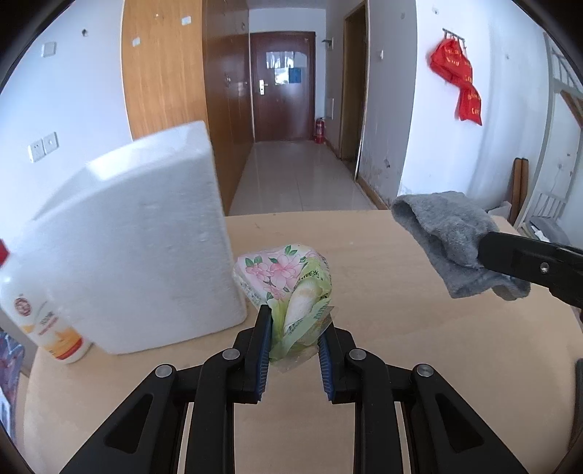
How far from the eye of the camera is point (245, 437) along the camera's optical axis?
12.4 centimetres

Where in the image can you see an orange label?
[44,317]

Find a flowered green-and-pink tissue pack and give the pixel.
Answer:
[288,281]

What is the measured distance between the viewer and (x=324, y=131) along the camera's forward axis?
126.12 inches

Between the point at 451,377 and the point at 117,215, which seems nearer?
the point at 117,215

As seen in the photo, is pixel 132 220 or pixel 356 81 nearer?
pixel 132 220

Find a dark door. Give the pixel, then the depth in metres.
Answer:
[282,84], 2.786 metres

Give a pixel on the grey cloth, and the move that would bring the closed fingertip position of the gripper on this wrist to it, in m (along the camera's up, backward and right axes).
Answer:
(448,233), offset (0.044, 0.041, 0.075)

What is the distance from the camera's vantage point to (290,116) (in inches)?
124.87

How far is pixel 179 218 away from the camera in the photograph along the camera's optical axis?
0.108m

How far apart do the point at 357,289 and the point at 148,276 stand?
0.198m

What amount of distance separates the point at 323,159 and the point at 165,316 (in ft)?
9.398

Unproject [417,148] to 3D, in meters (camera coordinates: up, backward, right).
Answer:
(0.690, -1.182, 0.815)

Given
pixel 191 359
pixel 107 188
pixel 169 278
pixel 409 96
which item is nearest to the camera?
pixel 107 188

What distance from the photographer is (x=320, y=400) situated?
0.488 feet

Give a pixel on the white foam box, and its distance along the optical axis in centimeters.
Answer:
(146,237), 10.4 centimeters

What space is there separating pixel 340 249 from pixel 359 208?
1.605 metres

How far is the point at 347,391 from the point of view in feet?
0.213

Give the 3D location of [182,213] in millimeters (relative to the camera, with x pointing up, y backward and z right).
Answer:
(22, -107, -59)

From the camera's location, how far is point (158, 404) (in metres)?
0.049

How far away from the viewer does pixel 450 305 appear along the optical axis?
0.208m

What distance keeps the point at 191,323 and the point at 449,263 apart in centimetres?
18.5
